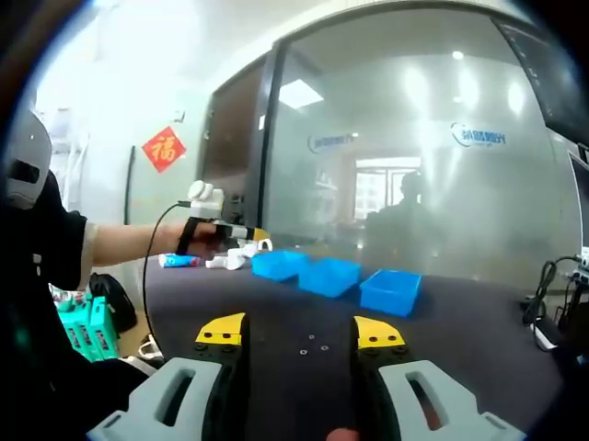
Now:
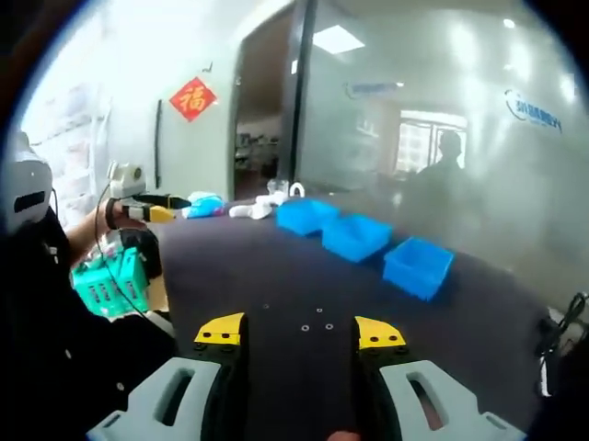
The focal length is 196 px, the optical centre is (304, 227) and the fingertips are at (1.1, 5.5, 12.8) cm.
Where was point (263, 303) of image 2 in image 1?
[258, 336]
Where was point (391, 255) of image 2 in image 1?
[366, 284]
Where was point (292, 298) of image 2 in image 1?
[283, 330]
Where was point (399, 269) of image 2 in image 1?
[376, 293]
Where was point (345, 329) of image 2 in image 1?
[342, 337]
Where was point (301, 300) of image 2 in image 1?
[292, 331]
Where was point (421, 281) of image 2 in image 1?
[397, 299]
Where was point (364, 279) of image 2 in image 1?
[345, 310]
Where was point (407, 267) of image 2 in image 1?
[382, 291]
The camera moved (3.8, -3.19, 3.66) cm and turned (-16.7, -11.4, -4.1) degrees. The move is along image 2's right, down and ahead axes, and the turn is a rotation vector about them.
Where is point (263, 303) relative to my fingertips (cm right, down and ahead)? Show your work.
Match in image 1: (258, 336)
Lens distortion: too large to triangulate
Depth by eye: about 27.6 cm
Right of the camera: about -6.1 cm
Down from the camera: about 11.5 cm
Offset = (right, down, depth) - fingertips = (-6.1, 11.5, 27.6) - (1.1, 5.5, 12.8) = (-7.2, 6.0, 14.8) cm
Between the fingers? no
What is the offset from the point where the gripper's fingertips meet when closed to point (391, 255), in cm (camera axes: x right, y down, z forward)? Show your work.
Match in image 1: (366, 284)
Lens distortion: too large to triangulate
Depth by eye: about 34.4 cm
Right of the camera: about 16.6 cm
Down from the camera: about 5.5 cm
Offset = (right, down, depth) - fingertips = (16.6, 5.5, 34.4) - (1.1, 5.5, 12.8) = (15.5, 0.0, 21.6) cm
Between the fingers? no
